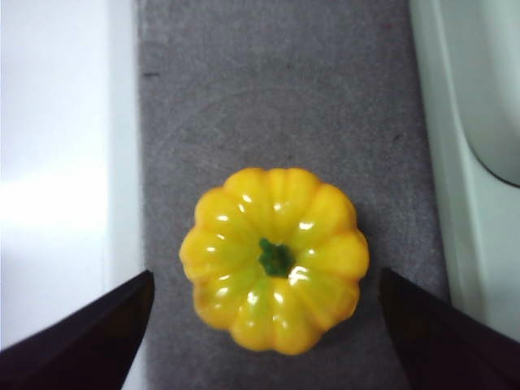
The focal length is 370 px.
Query: will need to grip the pumpkin, how wide is it
Result: My estimate is 68 mm.
Query: The pumpkin is how far from the camera?
Result: About 132 mm.
